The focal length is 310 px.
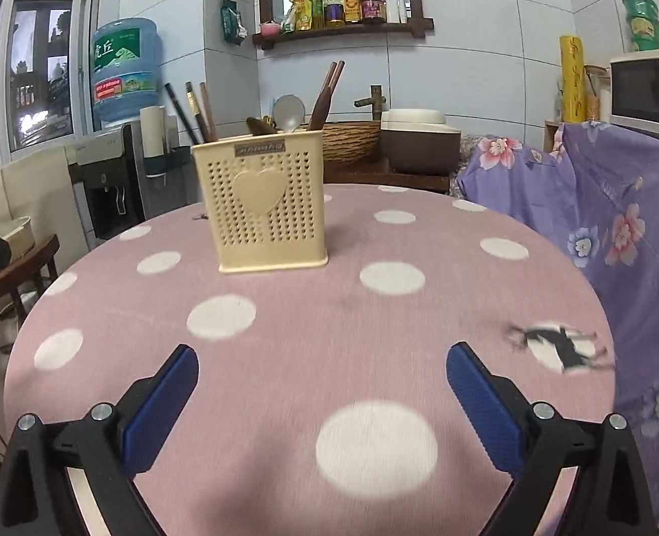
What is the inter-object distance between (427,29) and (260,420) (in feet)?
4.417

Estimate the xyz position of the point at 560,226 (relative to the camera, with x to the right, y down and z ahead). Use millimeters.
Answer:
(656, -111, 695)

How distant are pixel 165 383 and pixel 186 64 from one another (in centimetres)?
118.6

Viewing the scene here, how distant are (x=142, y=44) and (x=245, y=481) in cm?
121.0

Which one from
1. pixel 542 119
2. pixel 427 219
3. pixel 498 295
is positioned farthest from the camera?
pixel 542 119

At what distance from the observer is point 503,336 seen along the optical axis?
0.230 metres

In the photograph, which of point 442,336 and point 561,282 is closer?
point 442,336

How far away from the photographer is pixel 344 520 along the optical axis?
0.385 ft

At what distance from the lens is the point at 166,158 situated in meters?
0.854

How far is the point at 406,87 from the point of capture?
1.084 m

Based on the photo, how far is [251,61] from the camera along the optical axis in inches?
43.69

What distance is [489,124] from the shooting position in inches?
41.81

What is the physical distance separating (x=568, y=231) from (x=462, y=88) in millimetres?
713

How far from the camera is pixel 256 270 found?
1.168 feet

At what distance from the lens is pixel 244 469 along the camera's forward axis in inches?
5.72

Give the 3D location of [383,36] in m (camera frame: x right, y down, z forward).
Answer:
(0.228, -0.940, 0.997)

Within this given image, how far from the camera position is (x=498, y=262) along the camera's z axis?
1.128 ft

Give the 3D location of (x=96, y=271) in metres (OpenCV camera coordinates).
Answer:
(-0.359, 0.009, 0.381)

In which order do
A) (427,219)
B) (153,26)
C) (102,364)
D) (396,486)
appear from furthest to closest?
1. (153,26)
2. (427,219)
3. (102,364)
4. (396,486)

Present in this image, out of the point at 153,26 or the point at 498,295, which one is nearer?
the point at 498,295

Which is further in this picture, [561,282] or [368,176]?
[368,176]

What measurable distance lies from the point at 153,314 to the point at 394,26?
4.057 feet

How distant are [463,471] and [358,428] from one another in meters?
0.070
